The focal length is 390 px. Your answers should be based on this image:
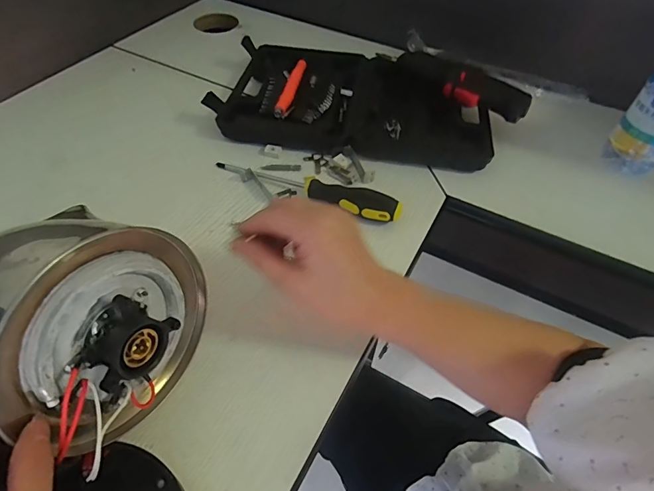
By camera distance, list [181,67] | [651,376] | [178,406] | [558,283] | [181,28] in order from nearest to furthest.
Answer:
[651,376] < [178,406] < [558,283] < [181,67] < [181,28]

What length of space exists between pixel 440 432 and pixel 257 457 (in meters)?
0.31

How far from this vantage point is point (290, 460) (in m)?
0.28

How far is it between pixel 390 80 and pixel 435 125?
3.63 inches

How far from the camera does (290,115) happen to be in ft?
1.67

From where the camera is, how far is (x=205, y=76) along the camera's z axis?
58.9 centimetres

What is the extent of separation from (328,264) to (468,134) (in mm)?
329

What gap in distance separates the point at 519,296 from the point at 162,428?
0.48 meters

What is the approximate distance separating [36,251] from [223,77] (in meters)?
0.45

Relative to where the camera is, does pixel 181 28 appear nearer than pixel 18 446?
No

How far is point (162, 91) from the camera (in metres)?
0.56

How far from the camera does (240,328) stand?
0.34 metres

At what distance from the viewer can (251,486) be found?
27.1 cm

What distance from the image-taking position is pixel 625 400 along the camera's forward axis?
9.41 inches

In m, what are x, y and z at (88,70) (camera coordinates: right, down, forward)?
(-0.370, -0.272, 0.606)

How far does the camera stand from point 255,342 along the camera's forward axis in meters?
0.33

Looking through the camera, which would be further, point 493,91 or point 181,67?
point 181,67

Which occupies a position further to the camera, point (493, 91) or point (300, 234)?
point (493, 91)

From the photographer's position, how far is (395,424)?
523 mm

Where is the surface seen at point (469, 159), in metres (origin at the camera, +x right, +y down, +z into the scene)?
(0.171, -0.103, 0.468)

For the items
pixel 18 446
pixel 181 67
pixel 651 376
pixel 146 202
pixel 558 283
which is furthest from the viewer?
pixel 181 67

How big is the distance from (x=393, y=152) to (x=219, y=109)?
0.23 meters

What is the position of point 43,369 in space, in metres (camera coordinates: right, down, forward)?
(-0.153, 0.067, 0.210)
